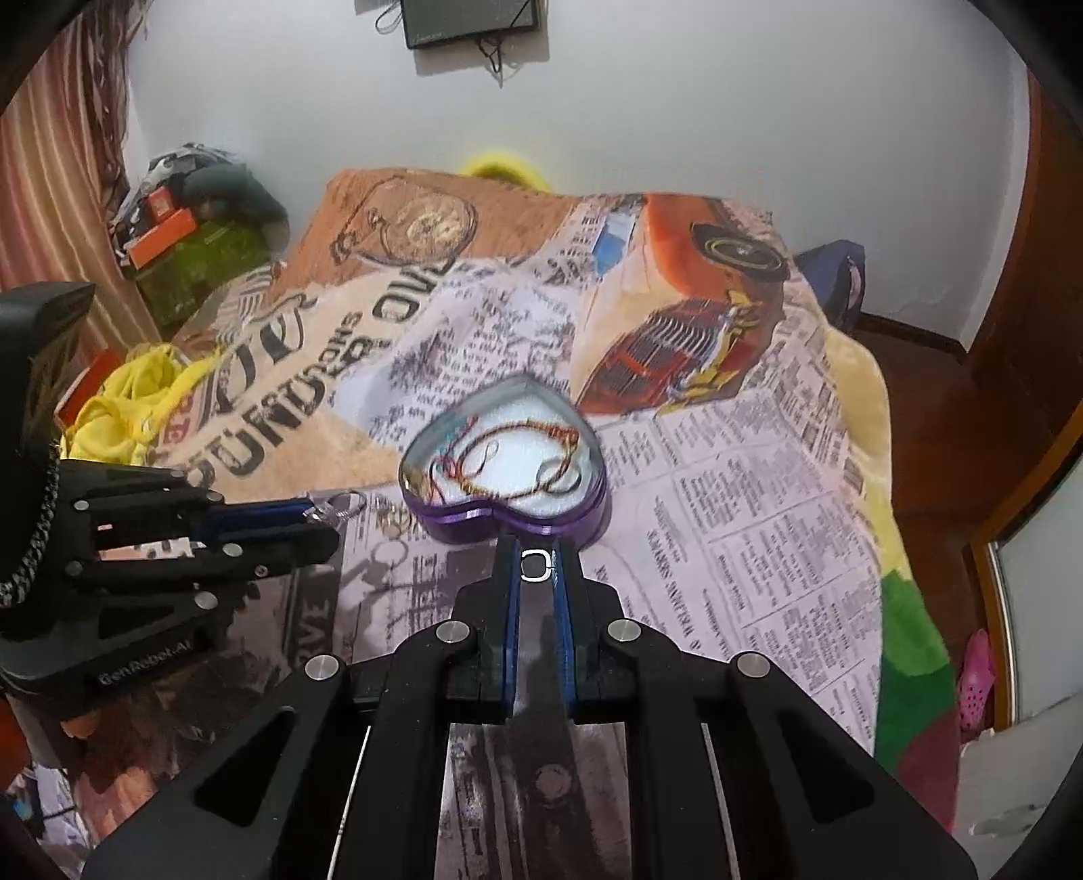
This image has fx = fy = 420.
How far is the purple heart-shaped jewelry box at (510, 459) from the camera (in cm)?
21.0
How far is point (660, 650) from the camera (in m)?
0.07
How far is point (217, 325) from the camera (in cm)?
81.2
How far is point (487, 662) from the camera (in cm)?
7.4
